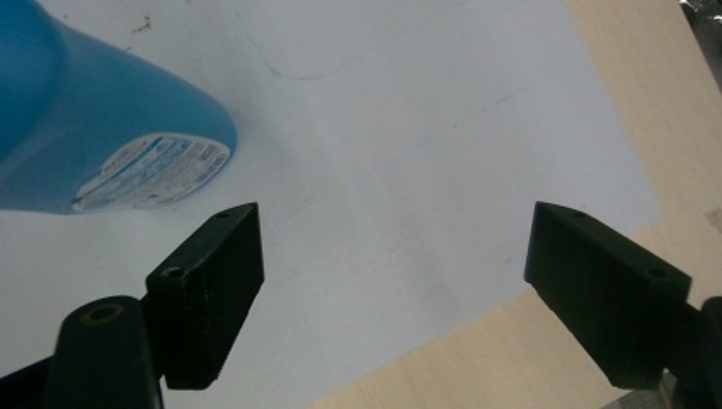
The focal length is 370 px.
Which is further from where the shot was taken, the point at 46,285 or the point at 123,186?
the point at 46,285

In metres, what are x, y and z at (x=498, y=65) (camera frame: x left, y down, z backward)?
(-0.094, -0.095, -0.249)

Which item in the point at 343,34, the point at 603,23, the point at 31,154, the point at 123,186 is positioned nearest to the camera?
the point at 31,154

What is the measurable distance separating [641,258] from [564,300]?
0.022m

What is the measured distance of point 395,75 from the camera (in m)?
0.247

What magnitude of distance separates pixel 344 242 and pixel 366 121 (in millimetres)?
83

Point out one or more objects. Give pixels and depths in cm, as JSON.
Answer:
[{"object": "bottle", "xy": [92, 128], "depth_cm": 11.4}]

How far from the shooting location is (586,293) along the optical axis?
0.080 metres

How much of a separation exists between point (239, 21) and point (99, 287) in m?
0.202

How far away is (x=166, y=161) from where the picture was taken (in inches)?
6.75

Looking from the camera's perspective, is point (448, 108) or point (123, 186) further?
point (448, 108)

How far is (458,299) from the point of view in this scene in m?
0.257

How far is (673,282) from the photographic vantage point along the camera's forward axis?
0.211 ft

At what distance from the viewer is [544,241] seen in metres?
0.096

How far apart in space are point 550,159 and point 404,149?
102 mm

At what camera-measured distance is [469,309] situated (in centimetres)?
25.8

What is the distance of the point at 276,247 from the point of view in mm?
251

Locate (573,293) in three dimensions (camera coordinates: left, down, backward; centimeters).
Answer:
(-4.9, 2.0, -8.5)
